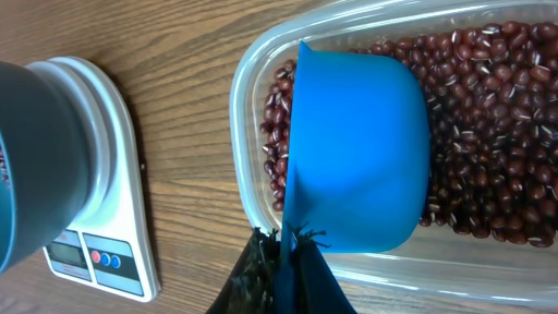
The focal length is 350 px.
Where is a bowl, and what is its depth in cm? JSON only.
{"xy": [14, 202], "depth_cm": 21.2}
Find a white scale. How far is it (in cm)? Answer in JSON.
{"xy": [99, 256], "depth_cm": 32.4}
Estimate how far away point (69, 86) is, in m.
0.273
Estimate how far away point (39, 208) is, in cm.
23.1
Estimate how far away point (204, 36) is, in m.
0.260
